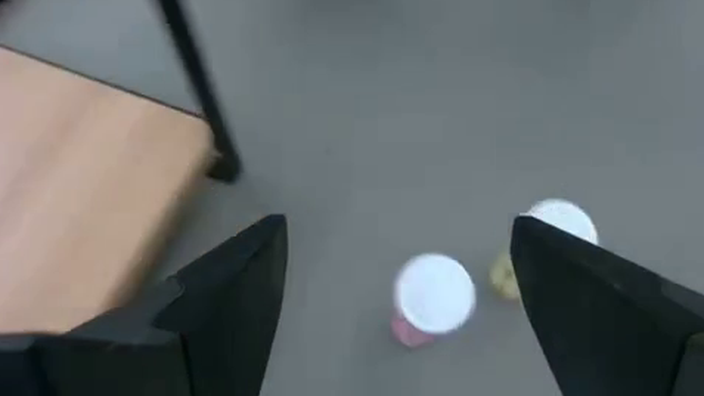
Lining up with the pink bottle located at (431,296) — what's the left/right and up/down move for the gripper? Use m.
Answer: Just 0.016 metres to the right and 0.050 metres down.
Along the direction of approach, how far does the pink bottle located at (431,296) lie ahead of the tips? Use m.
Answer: Roughly 0.046 metres.
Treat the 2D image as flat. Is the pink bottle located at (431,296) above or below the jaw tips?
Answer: The pink bottle located at (431,296) appears below the jaw tips in the 2D image.
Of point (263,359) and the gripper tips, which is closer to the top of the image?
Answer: The gripper tips are nearer the top of the image than point (263,359).
